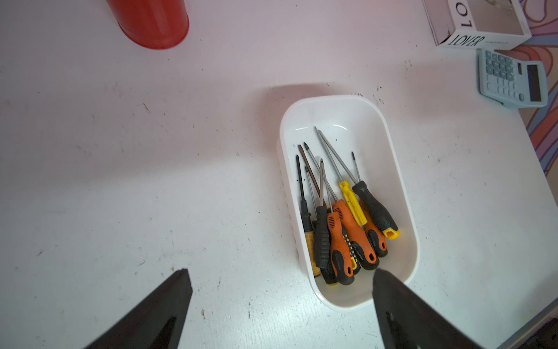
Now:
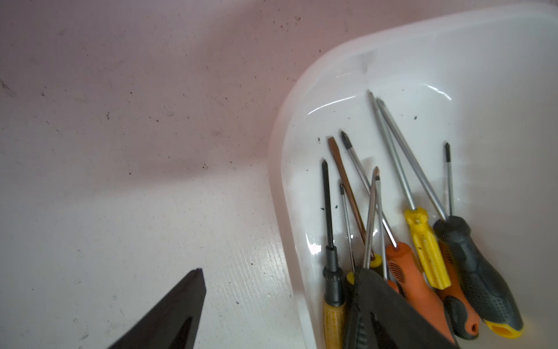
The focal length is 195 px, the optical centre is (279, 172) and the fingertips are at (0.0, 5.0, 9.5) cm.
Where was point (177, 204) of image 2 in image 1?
[220, 173]
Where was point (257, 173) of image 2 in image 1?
[263, 160]
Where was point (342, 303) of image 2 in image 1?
[311, 230]
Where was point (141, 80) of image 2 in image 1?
[212, 113]
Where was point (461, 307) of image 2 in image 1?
[374, 234]
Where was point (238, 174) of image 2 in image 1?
[254, 159]
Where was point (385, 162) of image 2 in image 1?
[326, 159]
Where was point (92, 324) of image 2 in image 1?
[150, 253]
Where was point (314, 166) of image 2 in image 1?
[292, 158]
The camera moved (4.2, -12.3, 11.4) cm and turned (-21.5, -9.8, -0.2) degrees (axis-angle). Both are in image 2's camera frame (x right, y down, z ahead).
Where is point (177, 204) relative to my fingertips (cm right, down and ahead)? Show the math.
In image 1: (220, 173)
Lens distortion: small
With the camera's turn undone = (220, 173) rotated by (21.5, 9.8, 0.2) degrees = (253, 97)
Disparity in y = 97 - 204 = -107 px
Pixels from centre = 97 - 172 = -75 px
Depth = (focal length · move down - pixels from centre · move ahead) / disparity = (195 · (-12.3) - (-75) · 11.4) / (-107) = (-2398.5 - (-855)) / (-107) = -1543.5 / (-107) = 14.4 cm
Right of the camera ≈ -7.5 cm
Down from the camera ≈ 2.2 cm
Offset = (right, down, depth) - fingertips = (-7.5, 2.2, 14.4) - (0.0, 5.0, 9.5) = (-7.5, -2.8, 4.9) cm
Between the fingers? no
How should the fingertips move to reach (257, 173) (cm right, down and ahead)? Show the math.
In image 1: (263, 160)
Lens distortion: small
With the camera's turn undone = (263, 160) rotated by (21.5, 9.8, 0.2) degrees = (297, 81)
Disparity in y = 81 - 173 = -92 px
Pixels from centre = 81 - 172 = -91 px
Depth = (focal length · move down - pixels from centre · move ahead) / disparity = (195 · (-12.3) - (-91) · 11.4) / (-92) = (-2398.5 - (-1037.4)) / (-92) = -1361.1 / (-92) = 14.8 cm
Right of the camera = (x - centre x) · depth / focal length = (257 - 279) · 14.8 / 195 = -1.7 cm
Down from the camera = (y - centre y) · depth / focal length = (173 - 172) · 14.8 / 195 = 0.1 cm
Offset = (right, down, depth) - fingertips = (-1.7, 0.1, 14.8) - (0.0, 5.0, 9.5) = (-1.7, -4.9, 5.3) cm
Between the fingers? no
